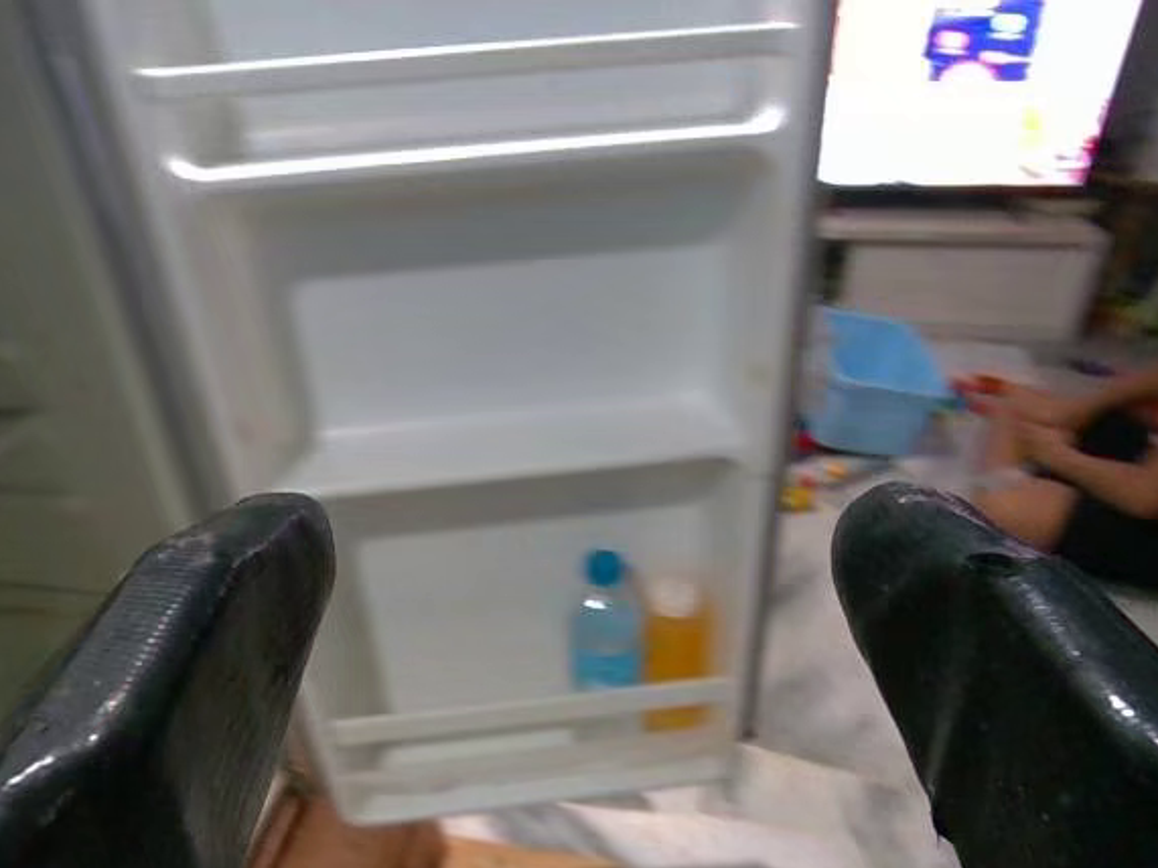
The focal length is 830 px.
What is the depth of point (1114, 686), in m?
0.06
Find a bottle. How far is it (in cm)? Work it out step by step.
Position in the image: (609, 617)
Opposite edges: (572, 620), (641, 620)
Size in the image = 641 - 572 = 69 px
Actual size ≈ 5.5 cm
Depth = focal length × actual size / size in the image = 830 × 5.5 / 69 = 66.2 cm
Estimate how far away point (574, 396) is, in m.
0.59
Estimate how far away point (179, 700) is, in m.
0.06
